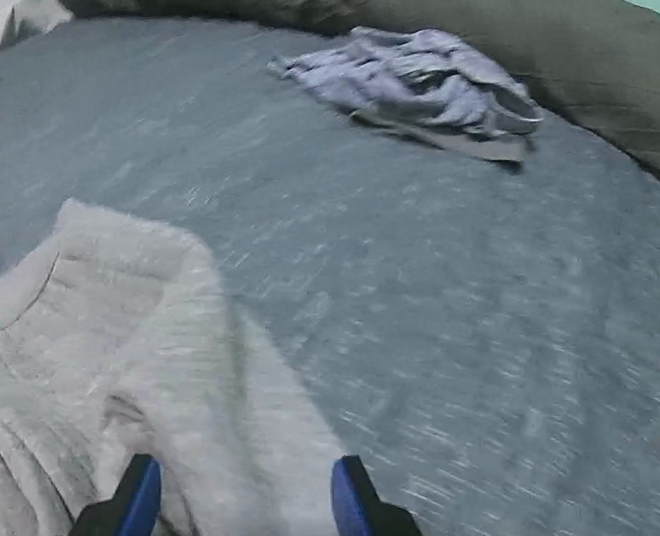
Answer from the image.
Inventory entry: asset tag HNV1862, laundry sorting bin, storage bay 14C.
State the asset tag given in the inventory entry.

HNV1862

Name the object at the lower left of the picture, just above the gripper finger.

A pale grey garment

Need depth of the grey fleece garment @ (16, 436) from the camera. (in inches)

about 5.7 in

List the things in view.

Pale grey garment, crumpled lavender-grey cloth, blue-grey fabric surface, dark padded edge, two gripper fingers

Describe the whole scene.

A pale grey garment lies at the lower left of a blue-grey fabric surface, and a crumpled lavender-grey cloth lies near the top. A dark olive-grey padded edge curves along the back. Two gripper fingers with blue inner faces show at the bottom of the picture.

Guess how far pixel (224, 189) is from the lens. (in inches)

about 12.8 in

